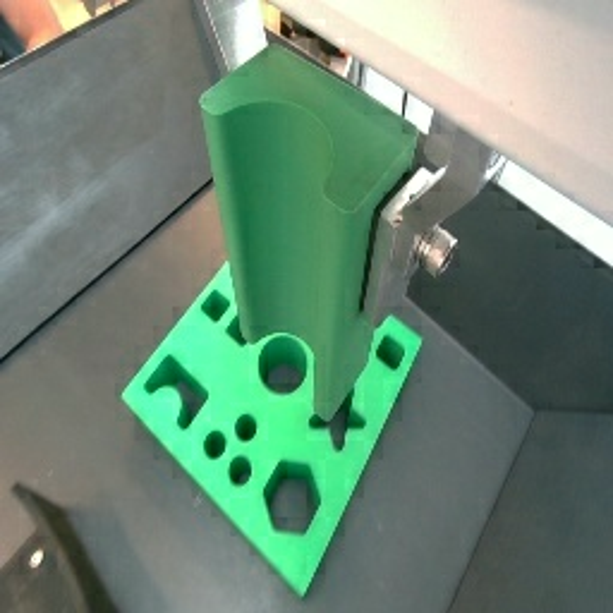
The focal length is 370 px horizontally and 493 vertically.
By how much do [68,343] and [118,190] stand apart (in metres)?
0.166

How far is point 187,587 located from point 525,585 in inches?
11.97

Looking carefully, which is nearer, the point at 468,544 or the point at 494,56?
the point at 494,56

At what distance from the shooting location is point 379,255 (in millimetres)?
113

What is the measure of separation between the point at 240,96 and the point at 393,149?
5.0 cm

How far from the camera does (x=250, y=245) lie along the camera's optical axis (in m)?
0.150

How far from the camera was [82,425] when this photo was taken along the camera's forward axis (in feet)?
1.370

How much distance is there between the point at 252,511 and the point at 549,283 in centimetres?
33.2

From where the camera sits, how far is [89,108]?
1.609ft

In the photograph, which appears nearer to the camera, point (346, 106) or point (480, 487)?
point (346, 106)

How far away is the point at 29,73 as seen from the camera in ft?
1.499

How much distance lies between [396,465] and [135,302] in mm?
356

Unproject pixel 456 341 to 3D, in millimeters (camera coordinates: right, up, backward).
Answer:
(198, -33, -470)

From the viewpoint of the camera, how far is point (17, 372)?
17.42 inches

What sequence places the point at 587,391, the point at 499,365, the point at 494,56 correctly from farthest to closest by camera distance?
the point at 499,365, the point at 587,391, the point at 494,56

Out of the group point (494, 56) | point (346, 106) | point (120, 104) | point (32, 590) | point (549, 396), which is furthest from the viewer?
point (120, 104)

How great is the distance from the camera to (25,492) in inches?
12.68

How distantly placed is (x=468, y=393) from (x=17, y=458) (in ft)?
1.668

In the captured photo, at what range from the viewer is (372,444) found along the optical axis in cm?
36.4

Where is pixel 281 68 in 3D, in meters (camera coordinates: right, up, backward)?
(-0.006, 0.060, -0.124)

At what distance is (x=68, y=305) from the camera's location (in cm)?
48.3

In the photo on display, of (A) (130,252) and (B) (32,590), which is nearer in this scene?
(B) (32,590)

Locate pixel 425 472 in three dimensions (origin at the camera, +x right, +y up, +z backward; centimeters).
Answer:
(13.6, -13.5, -40.2)
